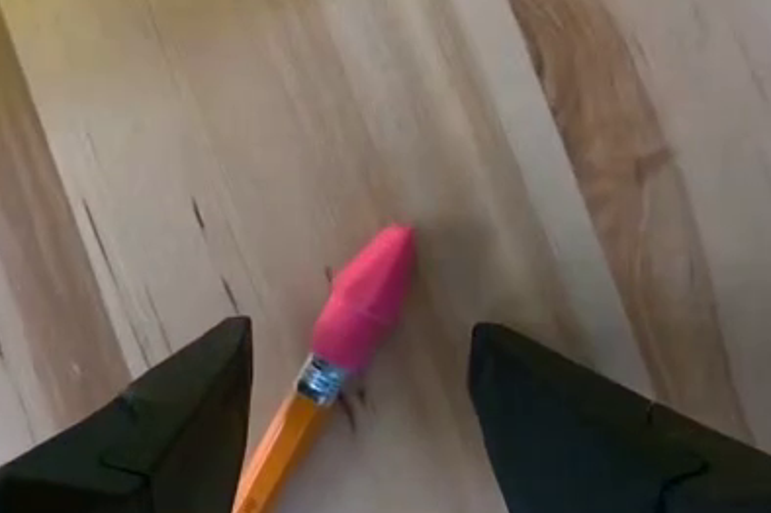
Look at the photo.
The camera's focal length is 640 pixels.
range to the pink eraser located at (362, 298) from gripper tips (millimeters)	14
